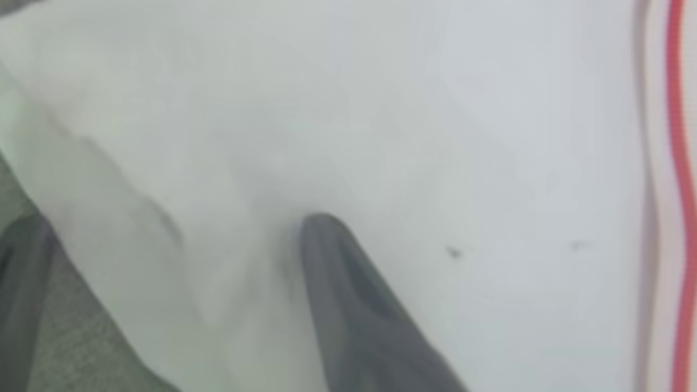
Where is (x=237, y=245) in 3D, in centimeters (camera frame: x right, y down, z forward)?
(-1.8, 0.8, 10.5)

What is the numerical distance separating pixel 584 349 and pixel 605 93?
51mm

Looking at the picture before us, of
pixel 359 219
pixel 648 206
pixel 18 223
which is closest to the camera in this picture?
pixel 18 223

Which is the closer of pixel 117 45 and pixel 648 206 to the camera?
pixel 117 45

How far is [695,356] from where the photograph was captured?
0.142m

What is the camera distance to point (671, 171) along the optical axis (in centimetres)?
14.3

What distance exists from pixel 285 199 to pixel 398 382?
4.3 cm

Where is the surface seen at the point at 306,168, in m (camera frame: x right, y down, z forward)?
(-0.008, -0.005, 0.112)

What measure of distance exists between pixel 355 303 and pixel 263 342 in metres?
0.029

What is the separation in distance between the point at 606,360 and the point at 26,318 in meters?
0.109

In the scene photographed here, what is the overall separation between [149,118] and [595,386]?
0.099m

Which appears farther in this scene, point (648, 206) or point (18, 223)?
point (648, 206)

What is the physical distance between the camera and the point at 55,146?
0.097m

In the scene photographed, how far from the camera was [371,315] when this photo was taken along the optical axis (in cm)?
8.4

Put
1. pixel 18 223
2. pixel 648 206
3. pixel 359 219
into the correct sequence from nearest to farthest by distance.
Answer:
pixel 18 223, pixel 359 219, pixel 648 206

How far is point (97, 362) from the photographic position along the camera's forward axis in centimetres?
10.0

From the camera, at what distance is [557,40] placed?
0.444 feet

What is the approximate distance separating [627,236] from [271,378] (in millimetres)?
77

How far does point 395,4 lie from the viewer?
0.394ft

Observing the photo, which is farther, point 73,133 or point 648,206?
point 648,206

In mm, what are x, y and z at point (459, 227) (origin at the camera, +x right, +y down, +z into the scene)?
(20, 6, 127)

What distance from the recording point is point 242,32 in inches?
4.24

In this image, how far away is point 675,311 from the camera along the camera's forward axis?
14.1cm
